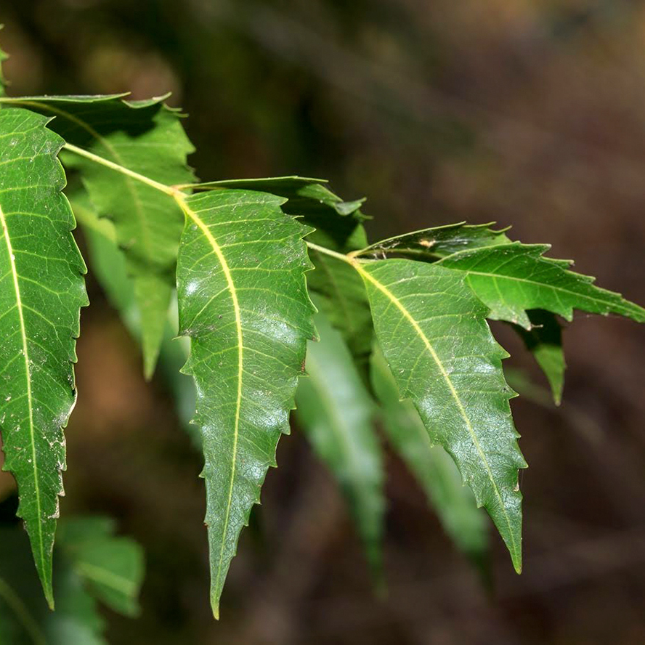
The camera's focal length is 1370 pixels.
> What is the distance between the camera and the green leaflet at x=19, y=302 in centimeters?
17.1
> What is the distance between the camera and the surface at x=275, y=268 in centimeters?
17.3
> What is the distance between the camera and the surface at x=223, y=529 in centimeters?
16.4
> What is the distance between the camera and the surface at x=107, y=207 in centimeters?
20.0
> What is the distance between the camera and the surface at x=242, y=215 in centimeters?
17.5
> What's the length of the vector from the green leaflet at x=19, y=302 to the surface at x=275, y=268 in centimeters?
3.2
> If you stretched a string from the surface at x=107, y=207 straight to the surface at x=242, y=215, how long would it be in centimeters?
3.2
